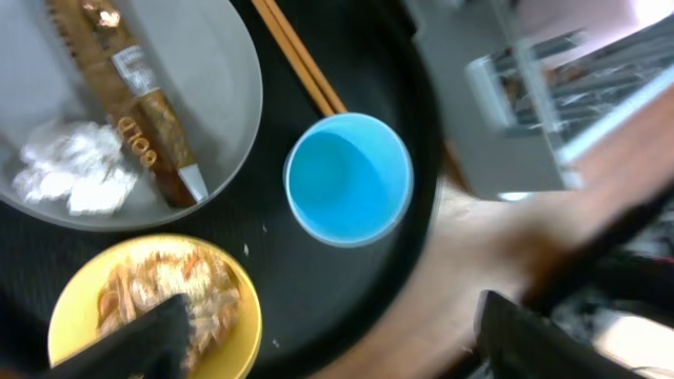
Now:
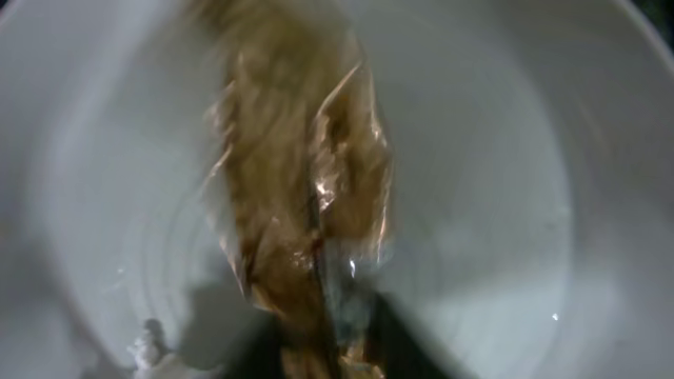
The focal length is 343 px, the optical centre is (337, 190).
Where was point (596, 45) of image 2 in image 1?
out of view
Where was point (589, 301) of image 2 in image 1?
[240, 75]
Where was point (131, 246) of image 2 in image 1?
[21, 85]
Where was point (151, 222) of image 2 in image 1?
[31, 71]
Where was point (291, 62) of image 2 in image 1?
out of view
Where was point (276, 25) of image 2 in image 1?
out of view
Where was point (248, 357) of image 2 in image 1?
on the gripper
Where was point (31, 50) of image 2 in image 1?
out of view
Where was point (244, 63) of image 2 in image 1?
out of view
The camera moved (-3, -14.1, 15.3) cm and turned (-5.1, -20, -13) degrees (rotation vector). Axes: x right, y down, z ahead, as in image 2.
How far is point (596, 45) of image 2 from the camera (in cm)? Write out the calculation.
Same point in image 1: out of view, so can't triangulate
Depth by eye ~ 8.4 cm
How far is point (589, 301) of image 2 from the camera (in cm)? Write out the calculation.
Same point in image 1: (240, 75)
Lens distortion: small
Without the rotation = (240, 75) rotated by (5.1, 20, 13) degrees = (392, 37)
Parallax in y = 37 - 301 = -264 px
Pixels from centre = 37 - 190 = -153 px
Depth = (focal length * move down - pixels from centre * move ahead) / parallax = (343 * (-14.1) - (-153) * 15.3) / (-264) = (-4836.3 - (-2340.9)) / (-264) = -2495.4 / (-264) = 9.5 cm
